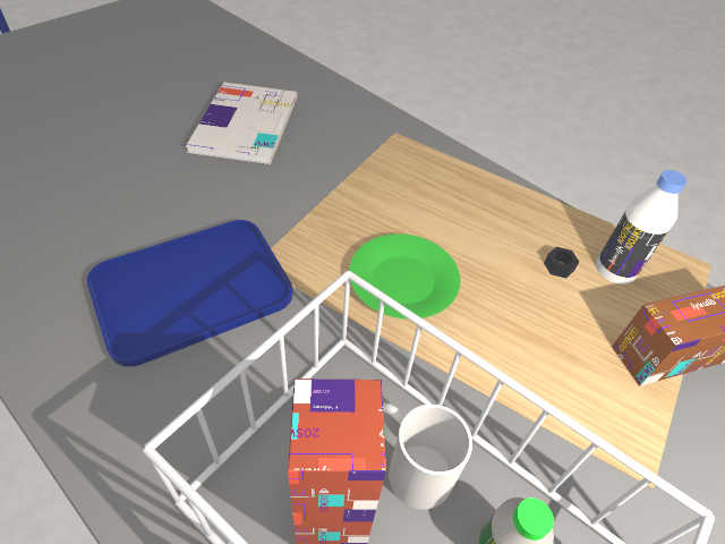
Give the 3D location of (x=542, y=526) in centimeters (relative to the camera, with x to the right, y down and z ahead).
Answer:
(14.7, 20.9, 43.9)

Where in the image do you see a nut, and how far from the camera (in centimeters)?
(562, 257), 77.9 centimeters

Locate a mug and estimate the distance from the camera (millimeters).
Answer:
[429, 449], 583 millimeters

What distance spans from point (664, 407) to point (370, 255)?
411 millimetres

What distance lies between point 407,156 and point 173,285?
0.449 metres

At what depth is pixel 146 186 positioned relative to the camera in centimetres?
83.7

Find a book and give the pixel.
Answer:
[244, 124]

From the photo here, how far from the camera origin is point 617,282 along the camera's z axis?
0.762 meters

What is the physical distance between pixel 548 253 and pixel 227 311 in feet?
1.491

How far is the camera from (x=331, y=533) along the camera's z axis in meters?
0.476

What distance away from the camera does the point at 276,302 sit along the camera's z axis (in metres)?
0.702

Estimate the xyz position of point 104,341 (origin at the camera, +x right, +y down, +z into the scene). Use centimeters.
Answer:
(-30.7, 8.3, 63.6)

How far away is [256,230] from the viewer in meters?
0.777

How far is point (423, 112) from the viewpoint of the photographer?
2.192 meters

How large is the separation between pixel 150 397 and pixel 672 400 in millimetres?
616

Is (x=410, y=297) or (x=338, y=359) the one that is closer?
(x=338, y=359)

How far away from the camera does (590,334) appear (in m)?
0.702

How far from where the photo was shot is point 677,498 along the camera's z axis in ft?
1.421

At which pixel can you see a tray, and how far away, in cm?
[186,291], 70.3 cm

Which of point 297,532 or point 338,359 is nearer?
point 297,532

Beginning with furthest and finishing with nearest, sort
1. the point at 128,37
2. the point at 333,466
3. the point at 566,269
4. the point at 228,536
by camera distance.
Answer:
1. the point at 128,37
2. the point at 566,269
3. the point at 228,536
4. the point at 333,466
